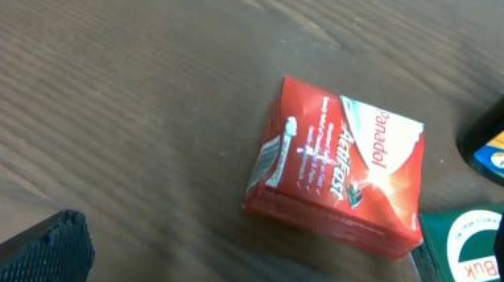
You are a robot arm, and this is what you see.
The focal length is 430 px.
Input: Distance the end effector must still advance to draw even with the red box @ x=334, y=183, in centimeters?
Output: 9.1 cm
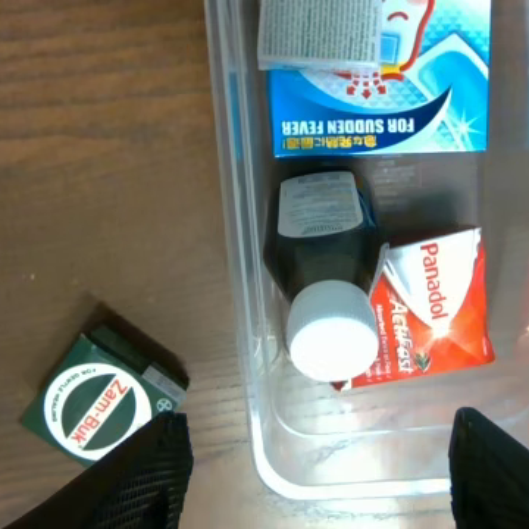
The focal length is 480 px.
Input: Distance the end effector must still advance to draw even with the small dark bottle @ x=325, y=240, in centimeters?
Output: 9.6 cm
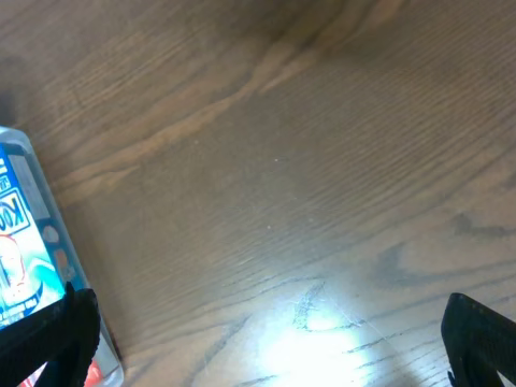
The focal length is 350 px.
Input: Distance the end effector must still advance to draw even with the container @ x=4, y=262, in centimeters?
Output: 20.6 cm
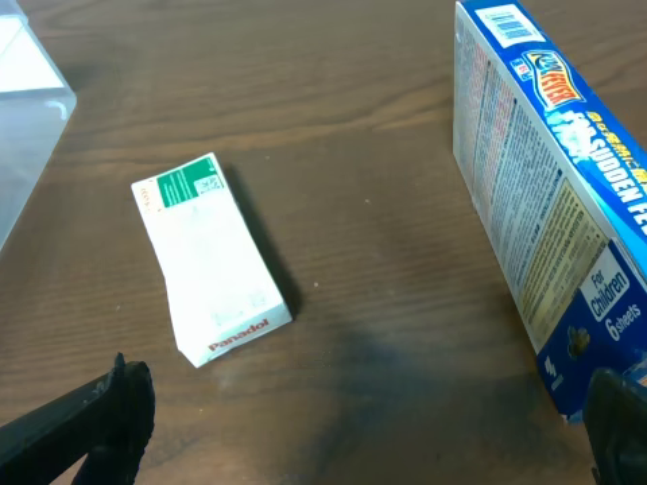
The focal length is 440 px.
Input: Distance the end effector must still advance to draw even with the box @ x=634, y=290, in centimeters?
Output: 2.5 cm
